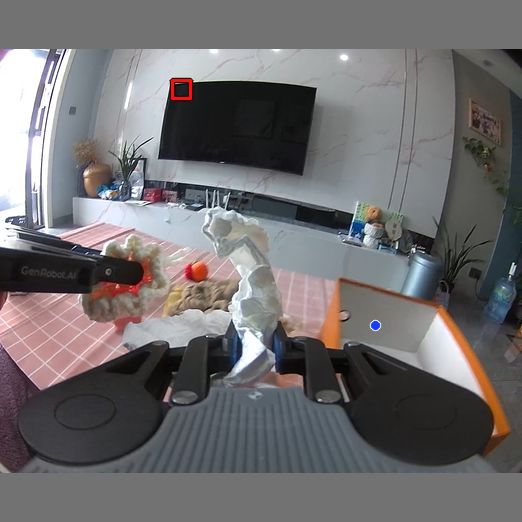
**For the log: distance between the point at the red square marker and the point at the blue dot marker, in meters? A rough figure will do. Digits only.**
2.1

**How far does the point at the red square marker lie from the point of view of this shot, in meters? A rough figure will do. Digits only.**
1.6

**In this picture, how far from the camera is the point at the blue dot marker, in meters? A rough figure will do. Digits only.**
0.4

